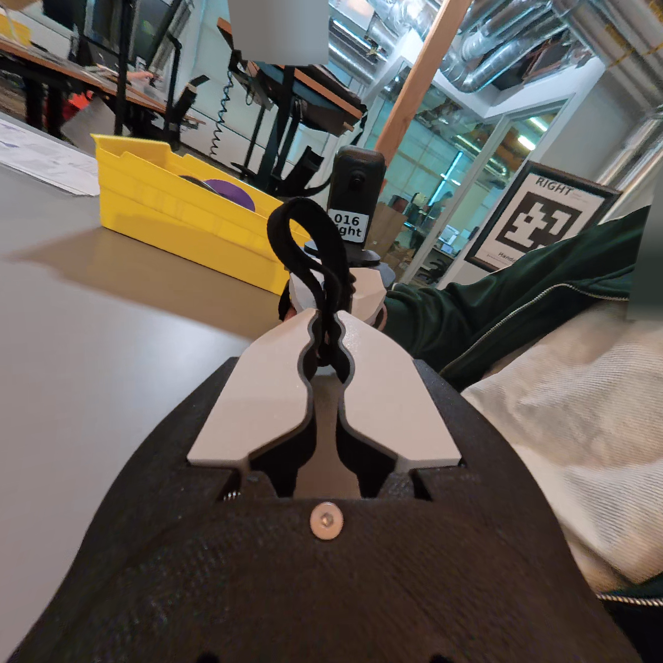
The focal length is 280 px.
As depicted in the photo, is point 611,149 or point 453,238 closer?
point 611,149

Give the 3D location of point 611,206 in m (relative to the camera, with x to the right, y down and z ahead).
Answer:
(0.739, -0.330, 0.734)

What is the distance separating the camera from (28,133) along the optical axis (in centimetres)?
50.7

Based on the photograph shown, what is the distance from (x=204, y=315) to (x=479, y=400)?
0.33 m

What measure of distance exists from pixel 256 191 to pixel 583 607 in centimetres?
59.8

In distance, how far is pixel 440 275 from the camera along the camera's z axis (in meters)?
4.52

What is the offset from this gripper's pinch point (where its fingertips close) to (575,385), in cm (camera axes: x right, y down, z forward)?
(22.1, 5.8, 10.6)

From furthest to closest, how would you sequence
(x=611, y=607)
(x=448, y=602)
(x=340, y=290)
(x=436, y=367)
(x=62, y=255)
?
1. (x=436, y=367)
2. (x=62, y=255)
3. (x=611, y=607)
4. (x=340, y=290)
5. (x=448, y=602)

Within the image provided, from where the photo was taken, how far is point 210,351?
26.6 cm

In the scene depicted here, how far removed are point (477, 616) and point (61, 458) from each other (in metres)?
0.20

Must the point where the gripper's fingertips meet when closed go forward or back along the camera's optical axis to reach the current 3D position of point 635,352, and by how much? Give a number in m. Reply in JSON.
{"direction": "forward", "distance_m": 0.084}

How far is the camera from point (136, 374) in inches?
8.27

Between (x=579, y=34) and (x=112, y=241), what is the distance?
10.376 ft

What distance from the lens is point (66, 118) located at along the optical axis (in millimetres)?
2657

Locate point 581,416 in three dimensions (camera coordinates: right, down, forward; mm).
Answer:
(213, 73, 237)

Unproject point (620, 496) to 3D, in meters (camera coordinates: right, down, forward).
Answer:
(0.203, 0.116, 0.196)

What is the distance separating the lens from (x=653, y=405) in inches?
8.12

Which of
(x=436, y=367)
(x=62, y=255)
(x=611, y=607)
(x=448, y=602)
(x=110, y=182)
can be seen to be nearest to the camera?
(x=448, y=602)

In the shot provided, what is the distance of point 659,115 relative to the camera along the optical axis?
2.13 meters

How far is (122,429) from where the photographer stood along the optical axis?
6.86 inches

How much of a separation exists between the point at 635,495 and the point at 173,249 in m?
0.52

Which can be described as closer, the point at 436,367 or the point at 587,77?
the point at 436,367

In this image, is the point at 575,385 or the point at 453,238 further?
the point at 453,238

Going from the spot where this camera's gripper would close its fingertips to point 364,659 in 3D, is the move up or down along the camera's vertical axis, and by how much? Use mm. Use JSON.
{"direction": "down", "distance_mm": 52}

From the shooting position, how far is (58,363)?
0.621 ft

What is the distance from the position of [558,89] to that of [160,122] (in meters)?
4.14

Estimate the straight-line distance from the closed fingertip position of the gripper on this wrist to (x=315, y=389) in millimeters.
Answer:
166
